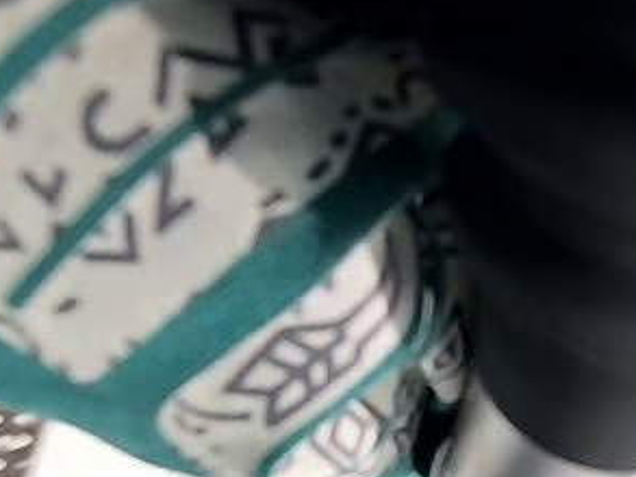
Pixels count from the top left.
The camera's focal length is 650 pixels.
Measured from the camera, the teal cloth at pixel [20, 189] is 7.4 cm away.
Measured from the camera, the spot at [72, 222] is 7.3 cm away.
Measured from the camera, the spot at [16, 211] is 7.4 cm away.
